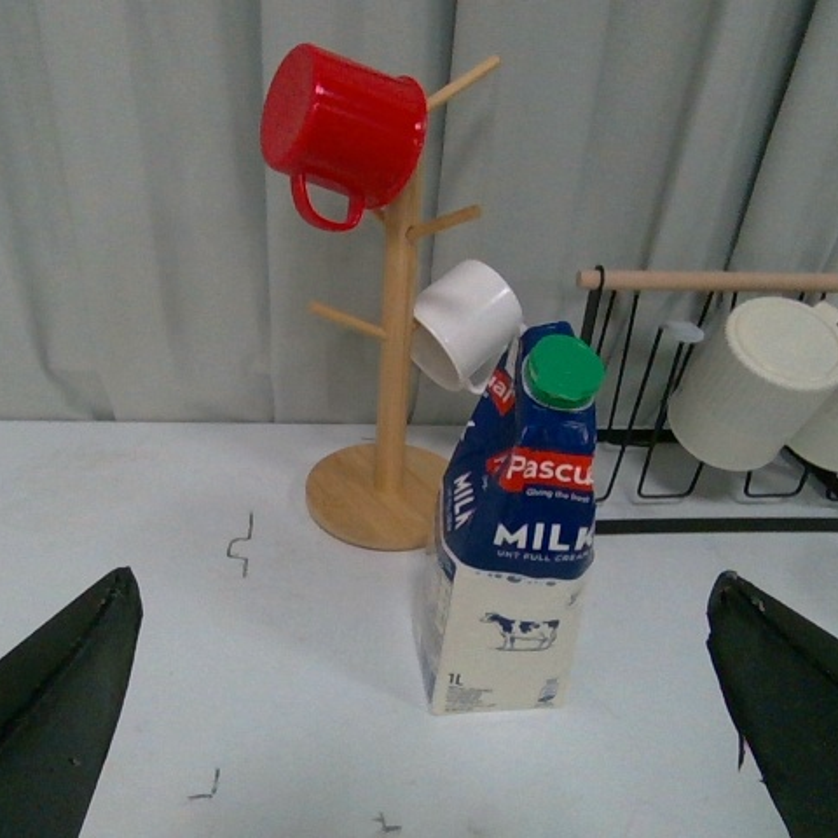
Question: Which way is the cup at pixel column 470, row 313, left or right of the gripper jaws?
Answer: Right.

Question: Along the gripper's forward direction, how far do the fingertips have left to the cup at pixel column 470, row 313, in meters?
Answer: 0.369 meters.

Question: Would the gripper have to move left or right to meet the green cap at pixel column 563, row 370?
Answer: Right.

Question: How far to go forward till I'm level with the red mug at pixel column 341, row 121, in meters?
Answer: 0.308 meters.

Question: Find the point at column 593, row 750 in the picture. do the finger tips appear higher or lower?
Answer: Higher.

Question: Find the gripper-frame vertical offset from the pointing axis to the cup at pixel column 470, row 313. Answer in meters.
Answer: Down by 0.098 meters.

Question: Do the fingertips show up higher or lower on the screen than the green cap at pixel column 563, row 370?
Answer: Lower.

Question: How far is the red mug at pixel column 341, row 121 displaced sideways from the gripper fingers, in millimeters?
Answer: Left by 11 millimeters.

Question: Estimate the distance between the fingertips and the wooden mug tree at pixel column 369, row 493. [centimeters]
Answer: 43.2 centimeters.

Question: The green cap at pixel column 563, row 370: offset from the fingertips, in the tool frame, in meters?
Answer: Right by 0.079 meters / down by 0.051 meters / forward by 0.178 meters.

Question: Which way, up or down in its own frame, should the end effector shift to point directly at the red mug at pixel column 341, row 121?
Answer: Up.

